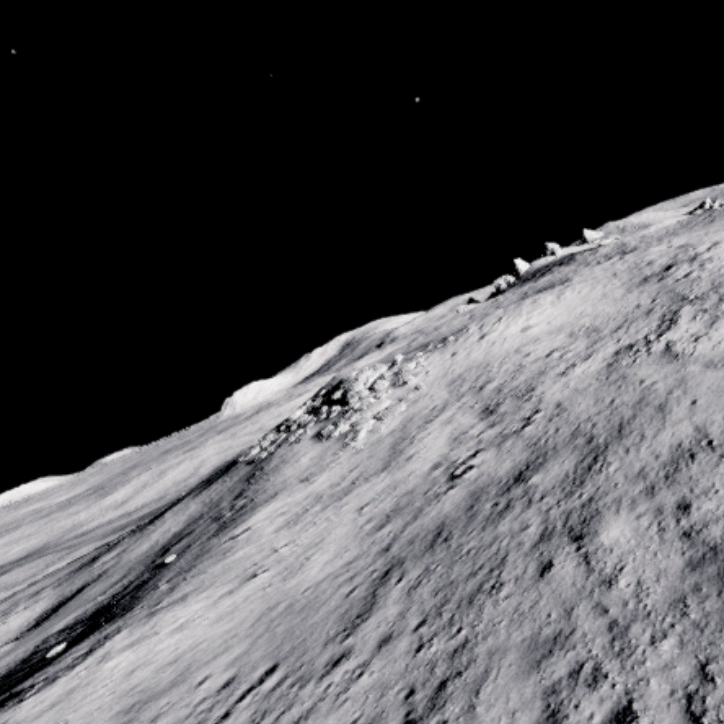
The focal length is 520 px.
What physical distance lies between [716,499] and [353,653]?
9.06 meters

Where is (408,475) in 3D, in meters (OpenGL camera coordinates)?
(1.98, -4.57, -21.17)

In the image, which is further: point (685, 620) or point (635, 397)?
point (635, 397)

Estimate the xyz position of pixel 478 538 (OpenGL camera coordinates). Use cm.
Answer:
(329, -490, -1444)

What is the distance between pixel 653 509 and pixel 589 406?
7023mm

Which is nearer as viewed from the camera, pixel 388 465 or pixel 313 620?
pixel 313 620

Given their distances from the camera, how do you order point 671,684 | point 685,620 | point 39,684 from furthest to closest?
point 39,684 → point 685,620 → point 671,684

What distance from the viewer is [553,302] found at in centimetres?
3345

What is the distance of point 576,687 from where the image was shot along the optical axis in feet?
28.8

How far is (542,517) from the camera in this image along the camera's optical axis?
1387 cm

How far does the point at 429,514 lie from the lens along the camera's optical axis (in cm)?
1727

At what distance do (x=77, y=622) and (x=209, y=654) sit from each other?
13.2 metres

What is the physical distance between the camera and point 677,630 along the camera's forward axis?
8.80 m

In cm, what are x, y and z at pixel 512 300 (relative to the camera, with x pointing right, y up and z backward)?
(1419, 565, -4726)

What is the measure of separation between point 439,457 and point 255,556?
8.19m

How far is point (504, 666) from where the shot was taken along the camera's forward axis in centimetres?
999

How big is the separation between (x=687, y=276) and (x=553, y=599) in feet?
76.3

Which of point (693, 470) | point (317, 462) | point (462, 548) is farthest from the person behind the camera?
point (317, 462)

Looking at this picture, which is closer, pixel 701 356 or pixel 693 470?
pixel 693 470

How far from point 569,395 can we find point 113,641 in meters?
19.0

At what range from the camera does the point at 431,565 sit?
47.4 ft

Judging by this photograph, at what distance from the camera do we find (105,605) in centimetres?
2586

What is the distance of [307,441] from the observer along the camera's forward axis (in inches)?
1307
